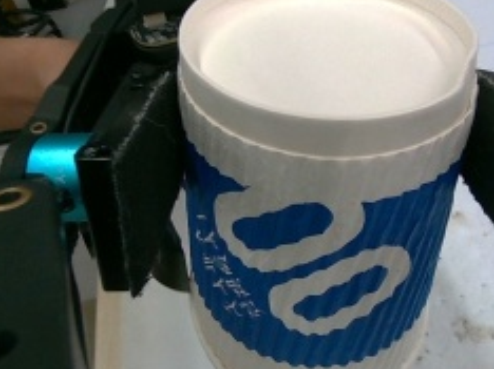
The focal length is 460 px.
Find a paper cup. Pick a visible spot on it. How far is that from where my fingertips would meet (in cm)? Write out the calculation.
Where the fingertips would meet: at (321, 154), depth ≈ 11.2 cm
Paper cup: at (326, 49), depth ≈ 8.9 cm
Forward = object depth - fingertip depth = 8.9 - 11.2 = -2.3 cm
Right of the fingertips ≈ -0.1 cm
Down from the fingertips ≈ -2.2 cm
Total distance = √(forward² + right² + down²) = √((-2.3)² + (-0.1)² + (-2.2)²) = 3.2 cm
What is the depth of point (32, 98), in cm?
27.1
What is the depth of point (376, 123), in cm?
7.0
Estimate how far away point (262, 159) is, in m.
0.075
